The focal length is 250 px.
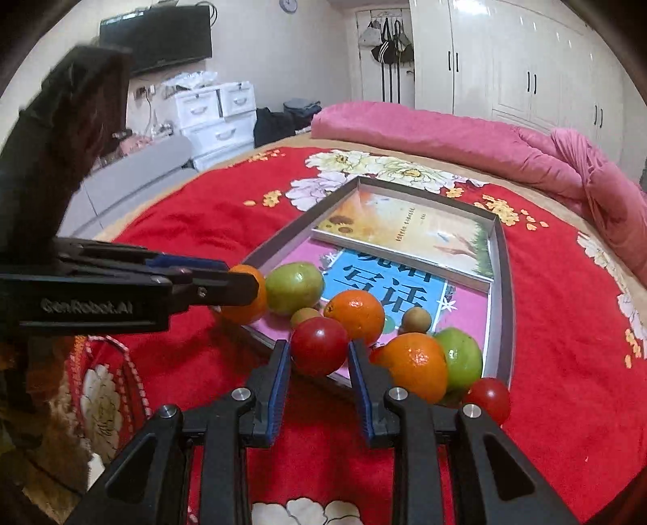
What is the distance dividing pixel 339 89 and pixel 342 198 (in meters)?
3.080

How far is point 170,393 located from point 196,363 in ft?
0.112

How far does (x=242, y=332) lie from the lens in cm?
16.6

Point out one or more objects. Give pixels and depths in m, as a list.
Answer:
- grey bench (129, 182): 0.832 m
- red tomato (319, 345): 0.114 m

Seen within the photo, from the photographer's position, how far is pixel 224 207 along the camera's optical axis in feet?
1.131

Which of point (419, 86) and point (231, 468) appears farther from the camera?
point (419, 86)

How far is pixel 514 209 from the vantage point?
320mm

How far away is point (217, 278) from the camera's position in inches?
4.78

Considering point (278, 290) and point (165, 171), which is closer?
point (278, 290)

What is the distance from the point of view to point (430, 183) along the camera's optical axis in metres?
0.395

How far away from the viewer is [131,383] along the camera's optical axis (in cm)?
15.4

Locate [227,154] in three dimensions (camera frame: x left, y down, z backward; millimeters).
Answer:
(568, -778, -1277)

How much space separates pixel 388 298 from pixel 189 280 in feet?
0.534

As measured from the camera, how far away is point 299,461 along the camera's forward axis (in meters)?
0.122

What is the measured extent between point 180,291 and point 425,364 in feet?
0.374

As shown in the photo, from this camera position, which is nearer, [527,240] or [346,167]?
[527,240]

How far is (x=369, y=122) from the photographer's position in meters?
0.652

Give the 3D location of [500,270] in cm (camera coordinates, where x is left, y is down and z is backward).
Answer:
(-19.0, -1.3, -21.4)
